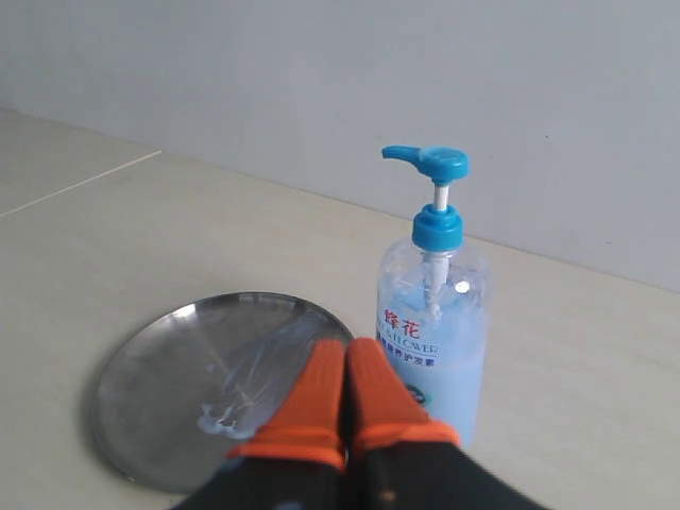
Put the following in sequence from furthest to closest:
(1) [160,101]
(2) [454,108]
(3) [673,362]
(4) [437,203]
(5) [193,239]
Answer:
1. (1) [160,101]
2. (5) [193,239]
3. (2) [454,108]
4. (3) [673,362]
5. (4) [437,203]

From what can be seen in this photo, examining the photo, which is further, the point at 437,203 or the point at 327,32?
the point at 327,32

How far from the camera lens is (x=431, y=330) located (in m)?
0.369

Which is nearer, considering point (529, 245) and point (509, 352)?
point (509, 352)

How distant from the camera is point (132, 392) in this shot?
0.519 m

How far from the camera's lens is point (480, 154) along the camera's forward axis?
0.687 meters

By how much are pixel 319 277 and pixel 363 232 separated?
0.132 m

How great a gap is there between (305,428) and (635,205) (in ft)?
2.080

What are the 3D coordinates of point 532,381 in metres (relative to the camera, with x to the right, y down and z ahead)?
(0.191, 0.144, 0.518)

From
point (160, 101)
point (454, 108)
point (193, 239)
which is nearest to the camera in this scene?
point (454, 108)

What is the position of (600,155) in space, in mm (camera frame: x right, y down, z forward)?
(300, -91, 604)

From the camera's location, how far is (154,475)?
439 mm

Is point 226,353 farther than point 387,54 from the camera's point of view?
No

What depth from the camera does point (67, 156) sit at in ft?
3.458

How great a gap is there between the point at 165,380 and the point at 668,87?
589 mm

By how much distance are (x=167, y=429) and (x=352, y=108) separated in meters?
0.494

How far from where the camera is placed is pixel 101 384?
520 millimetres

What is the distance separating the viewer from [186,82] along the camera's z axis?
0.936 m

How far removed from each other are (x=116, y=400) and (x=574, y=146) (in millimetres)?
565

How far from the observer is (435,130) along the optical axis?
2.320ft

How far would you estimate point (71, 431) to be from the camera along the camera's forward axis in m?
0.485

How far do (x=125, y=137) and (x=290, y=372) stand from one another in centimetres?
79.4

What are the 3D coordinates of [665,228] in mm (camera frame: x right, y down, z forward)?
(372, -7, 601)
